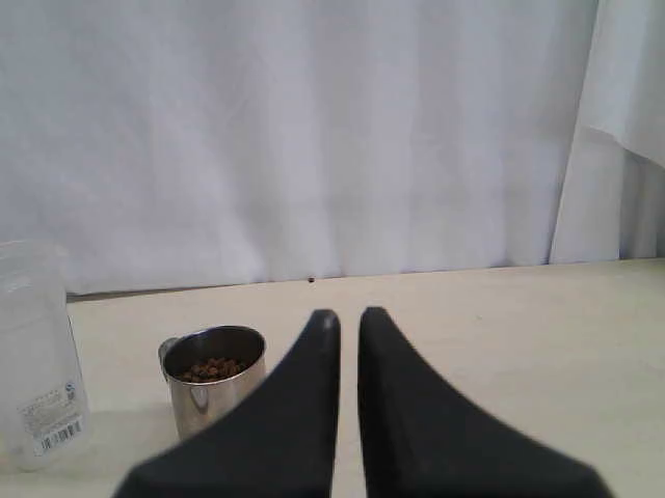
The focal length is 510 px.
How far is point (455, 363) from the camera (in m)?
0.52
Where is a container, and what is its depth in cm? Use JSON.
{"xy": [36, 353], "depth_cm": 39.1}
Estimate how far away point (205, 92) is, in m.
0.63
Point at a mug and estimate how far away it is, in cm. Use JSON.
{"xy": [213, 388], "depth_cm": 38.2}
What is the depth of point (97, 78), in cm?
61.8
